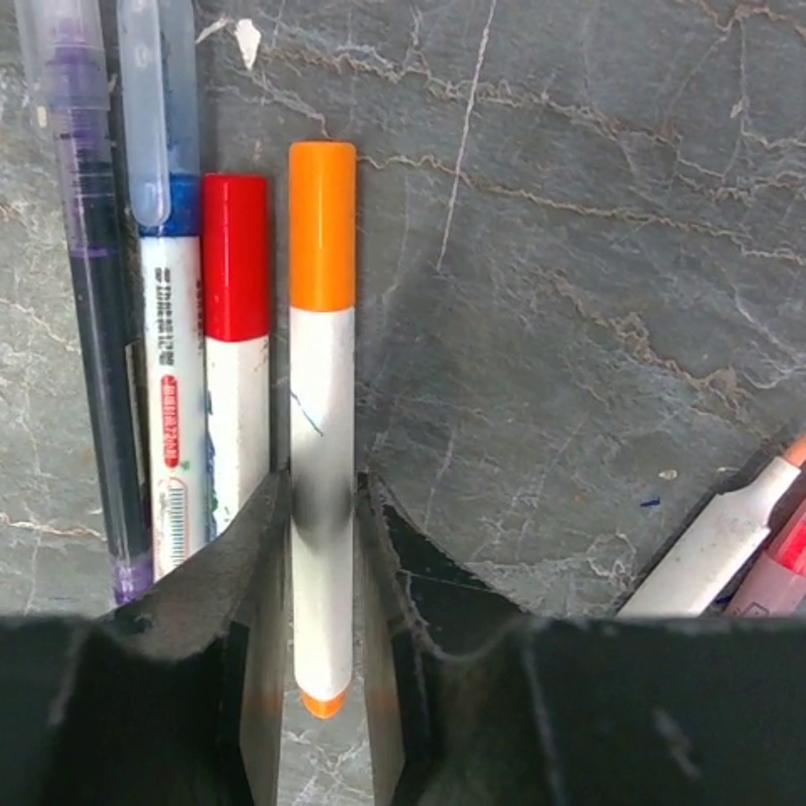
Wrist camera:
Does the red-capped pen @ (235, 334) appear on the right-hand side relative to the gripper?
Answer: No
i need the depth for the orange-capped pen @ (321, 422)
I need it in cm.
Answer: 14.1 centimeters
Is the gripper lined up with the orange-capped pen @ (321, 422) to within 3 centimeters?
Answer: Yes
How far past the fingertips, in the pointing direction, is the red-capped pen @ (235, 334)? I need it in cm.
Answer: 1.6 centimeters
